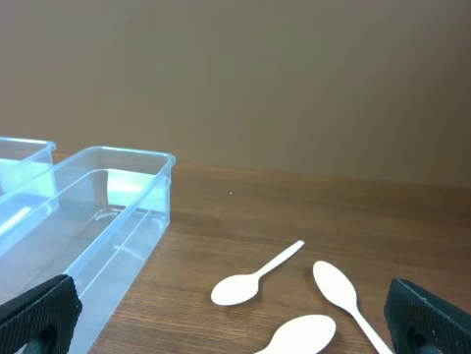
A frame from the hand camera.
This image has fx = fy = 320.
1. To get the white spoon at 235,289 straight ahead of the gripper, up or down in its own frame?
down
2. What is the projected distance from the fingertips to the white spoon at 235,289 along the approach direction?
19cm
